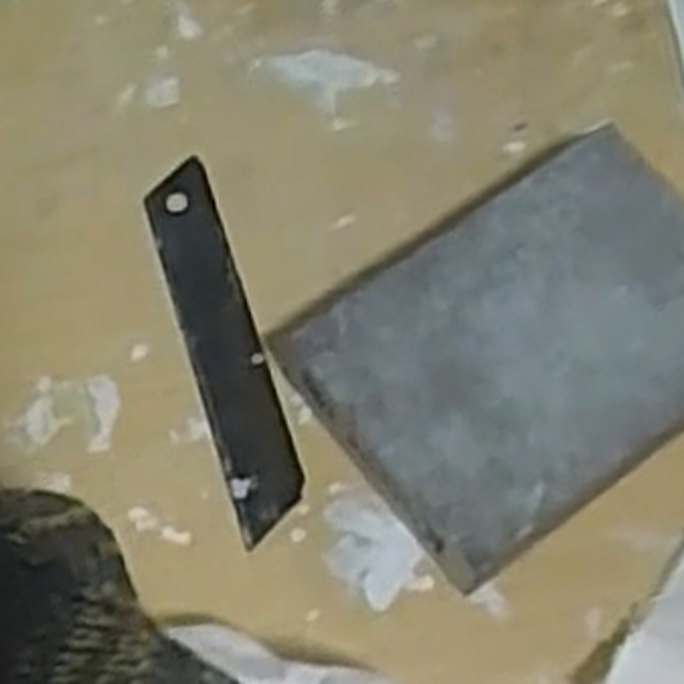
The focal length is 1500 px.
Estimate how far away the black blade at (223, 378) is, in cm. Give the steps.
Edge pixels: (171, 172), (278, 525)
Actual size ~ 8.9 cm
Size in pixels = sqrt((278 - 171)**2 + (525 - 172)**2) = 369 px
Depth = focal length * actual size / size in pixels = 1500 * 8.9 / 369 = 36.2 cm
